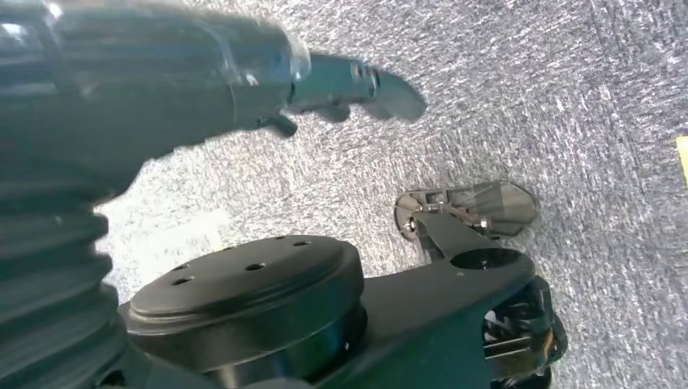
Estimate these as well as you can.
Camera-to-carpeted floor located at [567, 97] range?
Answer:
46.2 cm
